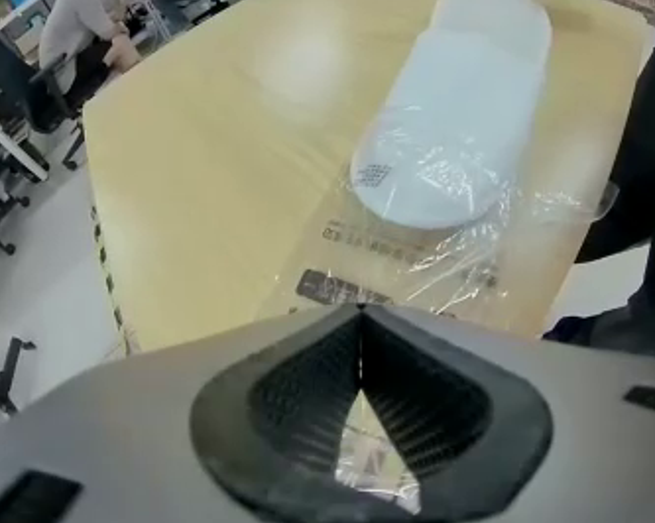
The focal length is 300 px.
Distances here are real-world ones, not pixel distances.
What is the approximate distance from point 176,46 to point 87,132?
0.199 meters

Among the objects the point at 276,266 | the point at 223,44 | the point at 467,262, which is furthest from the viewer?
the point at 223,44

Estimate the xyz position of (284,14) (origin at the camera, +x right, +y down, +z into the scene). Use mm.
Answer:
(-73, -349, 329)

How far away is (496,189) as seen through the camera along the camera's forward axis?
15.8cm

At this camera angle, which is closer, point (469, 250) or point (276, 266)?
point (469, 250)

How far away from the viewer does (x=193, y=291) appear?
0.196m

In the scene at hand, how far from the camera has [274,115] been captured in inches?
9.60

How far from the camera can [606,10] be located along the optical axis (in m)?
0.187

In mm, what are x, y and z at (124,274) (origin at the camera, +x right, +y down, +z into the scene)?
(-156, 18, 217)

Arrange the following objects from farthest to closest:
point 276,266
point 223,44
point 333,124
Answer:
point 223,44, point 333,124, point 276,266

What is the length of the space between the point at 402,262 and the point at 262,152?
0.144 metres

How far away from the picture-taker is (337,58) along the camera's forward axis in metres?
0.257

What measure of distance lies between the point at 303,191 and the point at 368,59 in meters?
0.165

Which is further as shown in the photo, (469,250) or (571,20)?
(571,20)

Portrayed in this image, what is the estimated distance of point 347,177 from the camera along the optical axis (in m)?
0.199

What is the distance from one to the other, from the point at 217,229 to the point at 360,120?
139 millimetres

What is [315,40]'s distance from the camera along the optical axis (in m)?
0.281

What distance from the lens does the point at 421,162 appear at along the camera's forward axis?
0.510 feet

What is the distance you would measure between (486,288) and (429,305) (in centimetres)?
3.2

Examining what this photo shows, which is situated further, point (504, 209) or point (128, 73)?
point (128, 73)

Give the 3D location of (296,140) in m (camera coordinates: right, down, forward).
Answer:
(-0.027, -0.096, 0.225)

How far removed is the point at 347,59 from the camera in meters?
0.252

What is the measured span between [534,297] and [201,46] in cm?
49.3
